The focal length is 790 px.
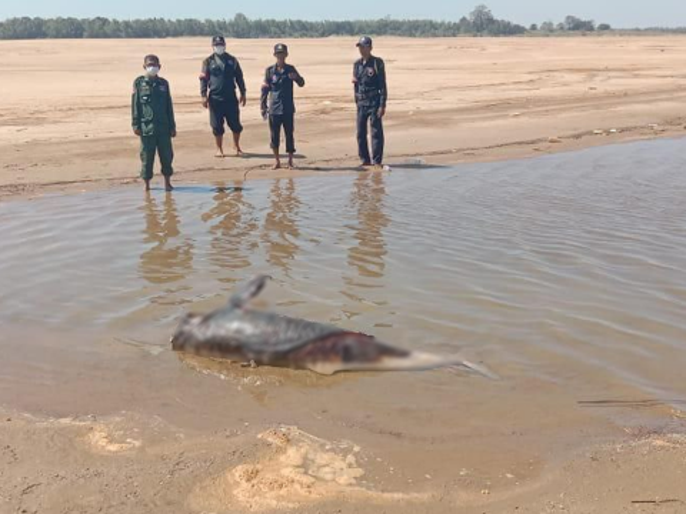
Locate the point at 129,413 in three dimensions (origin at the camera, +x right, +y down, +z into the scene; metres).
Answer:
(-1.04, 0.76, 3.79)

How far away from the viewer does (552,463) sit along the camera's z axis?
3.41m

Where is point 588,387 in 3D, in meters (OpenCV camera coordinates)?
(1.26, 0.67, 4.13)

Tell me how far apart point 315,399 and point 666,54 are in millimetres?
38916

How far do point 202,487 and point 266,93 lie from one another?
8572 mm

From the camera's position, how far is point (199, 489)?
316 cm

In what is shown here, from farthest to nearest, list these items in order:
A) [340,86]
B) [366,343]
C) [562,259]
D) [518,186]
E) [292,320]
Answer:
[340,86] → [518,186] → [562,259] → [292,320] → [366,343]

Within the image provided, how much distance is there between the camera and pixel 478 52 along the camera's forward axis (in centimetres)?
4108

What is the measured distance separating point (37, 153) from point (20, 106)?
19.3 ft

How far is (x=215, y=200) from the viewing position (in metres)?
9.04

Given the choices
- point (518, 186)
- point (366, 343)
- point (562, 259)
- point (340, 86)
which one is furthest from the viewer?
point (340, 86)

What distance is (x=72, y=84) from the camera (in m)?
22.1

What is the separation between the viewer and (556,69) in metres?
29.9

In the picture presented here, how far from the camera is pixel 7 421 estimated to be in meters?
3.67

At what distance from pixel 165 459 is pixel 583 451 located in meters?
1.82

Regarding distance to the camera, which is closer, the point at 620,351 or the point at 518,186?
the point at 620,351

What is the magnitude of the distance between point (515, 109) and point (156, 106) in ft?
35.1

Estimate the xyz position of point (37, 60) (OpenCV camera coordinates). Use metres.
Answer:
(-12.91, -8.32, 32.74)

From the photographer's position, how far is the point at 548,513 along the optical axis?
3.03m

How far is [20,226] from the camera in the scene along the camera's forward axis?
7.67m

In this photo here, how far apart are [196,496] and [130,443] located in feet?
1.78

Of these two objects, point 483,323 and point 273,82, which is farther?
point 273,82

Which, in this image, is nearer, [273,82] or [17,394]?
[17,394]
